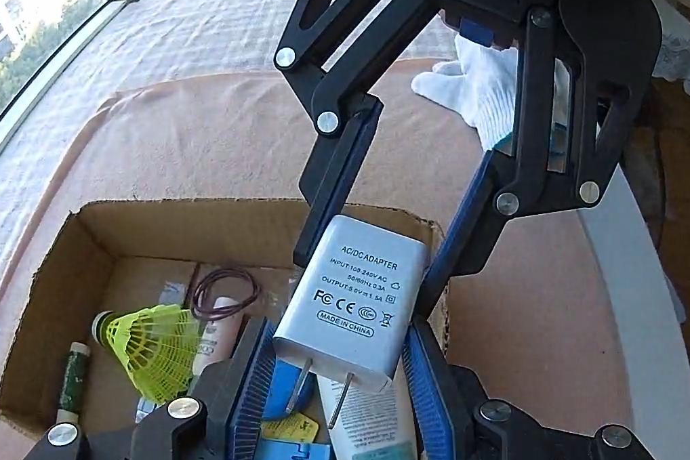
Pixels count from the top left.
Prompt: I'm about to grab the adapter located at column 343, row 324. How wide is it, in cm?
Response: 3.2 cm

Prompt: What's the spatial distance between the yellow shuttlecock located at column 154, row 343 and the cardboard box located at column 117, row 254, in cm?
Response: 11.5 cm

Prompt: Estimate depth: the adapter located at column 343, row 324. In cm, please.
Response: 10.5 cm

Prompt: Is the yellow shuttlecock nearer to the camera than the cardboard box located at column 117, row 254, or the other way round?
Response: The yellow shuttlecock

